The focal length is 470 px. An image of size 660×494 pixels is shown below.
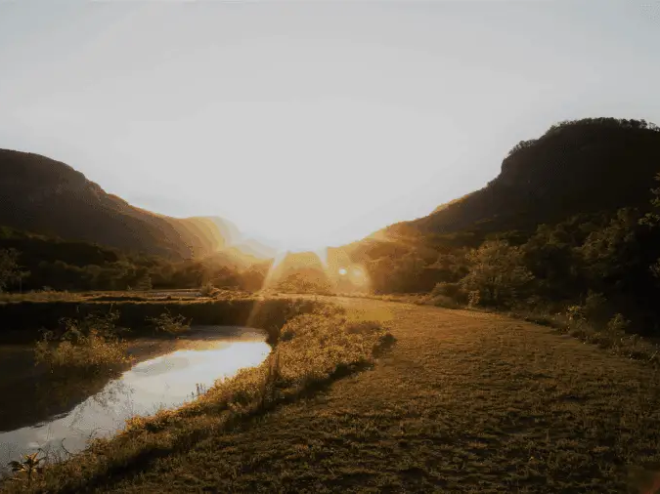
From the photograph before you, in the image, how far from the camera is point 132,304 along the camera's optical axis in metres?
39.2

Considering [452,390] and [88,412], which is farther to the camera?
[88,412]

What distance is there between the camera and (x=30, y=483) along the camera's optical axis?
8.31 m

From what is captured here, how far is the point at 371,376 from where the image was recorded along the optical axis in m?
13.7

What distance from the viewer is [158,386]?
20.0 m

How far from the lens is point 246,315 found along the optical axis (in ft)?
131

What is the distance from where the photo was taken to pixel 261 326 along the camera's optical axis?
3806cm

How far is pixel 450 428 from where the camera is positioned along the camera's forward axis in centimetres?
913

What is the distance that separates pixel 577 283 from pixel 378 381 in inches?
1868

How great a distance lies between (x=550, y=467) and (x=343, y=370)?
304 inches

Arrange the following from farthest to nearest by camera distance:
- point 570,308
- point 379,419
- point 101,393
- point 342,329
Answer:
point 570,308, point 342,329, point 101,393, point 379,419

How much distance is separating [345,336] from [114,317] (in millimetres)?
23617

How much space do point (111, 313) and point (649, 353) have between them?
34953 mm

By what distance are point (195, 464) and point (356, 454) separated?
2865mm

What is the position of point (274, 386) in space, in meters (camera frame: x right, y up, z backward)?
(-1.56, -3.90, -12.99)

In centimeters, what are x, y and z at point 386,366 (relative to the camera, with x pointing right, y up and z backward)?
(179, -380, -1479)

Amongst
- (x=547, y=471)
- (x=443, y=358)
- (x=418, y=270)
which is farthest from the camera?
(x=418, y=270)

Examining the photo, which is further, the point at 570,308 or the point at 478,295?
the point at 478,295

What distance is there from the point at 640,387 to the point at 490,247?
122 ft

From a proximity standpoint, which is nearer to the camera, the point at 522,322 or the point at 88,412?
the point at 88,412

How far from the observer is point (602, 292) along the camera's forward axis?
4454 centimetres

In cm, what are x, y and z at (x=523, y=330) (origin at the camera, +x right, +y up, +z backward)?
(841, -365, -2041)

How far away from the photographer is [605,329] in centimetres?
2270
